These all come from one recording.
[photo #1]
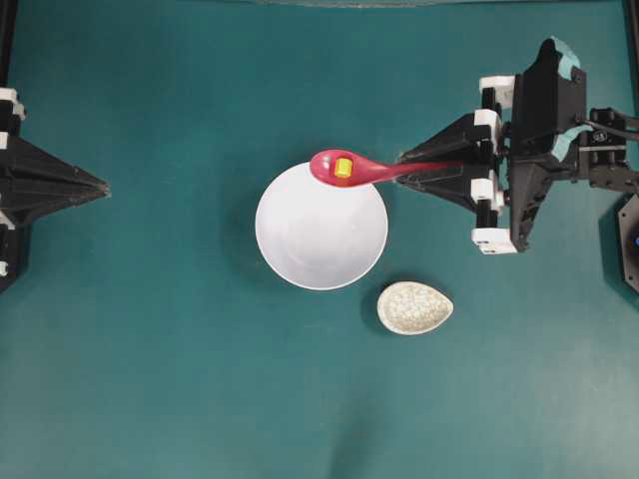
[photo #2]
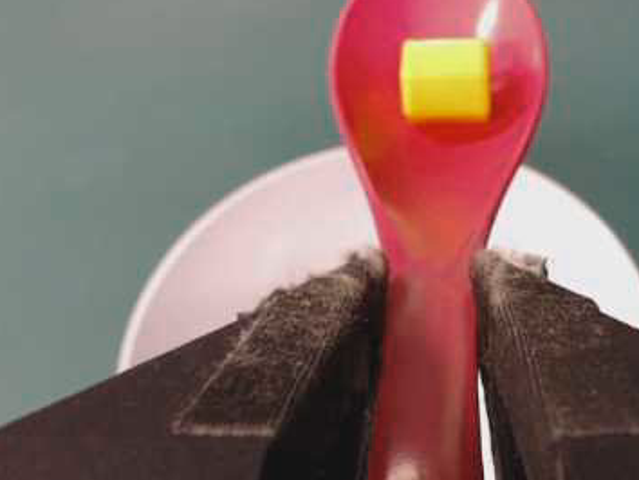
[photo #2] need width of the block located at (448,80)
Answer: 14 millimetres
